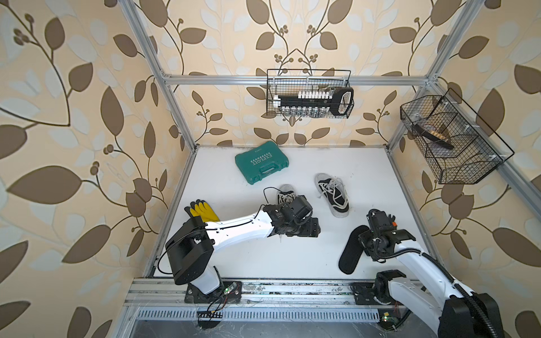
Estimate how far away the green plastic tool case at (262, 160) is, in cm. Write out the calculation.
Edges: (242, 170), (282, 150)
Real size ≈ 24.9 cm
Size in the image = √((282 - 242)² + (170 - 150)²) = 45 px
Focal length ≈ 210 px
Distance from the camera = focal length · real size / size in the image = 210 · 24.9 / 45 = 116.2 cm
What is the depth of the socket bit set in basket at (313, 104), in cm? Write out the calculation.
Edges: (313, 91), (313, 116)
Real size ≈ 10.6 cm
Size in the image = 116 - 91 = 25 px
Distance from the camera = focal length · real size / size in the image = 210 · 10.6 / 25 = 89.0 cm
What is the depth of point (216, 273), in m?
0.67
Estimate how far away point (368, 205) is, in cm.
98.9
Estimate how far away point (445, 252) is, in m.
0.87
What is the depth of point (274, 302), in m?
0.74
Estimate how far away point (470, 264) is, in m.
0.75
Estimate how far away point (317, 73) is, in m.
0.92
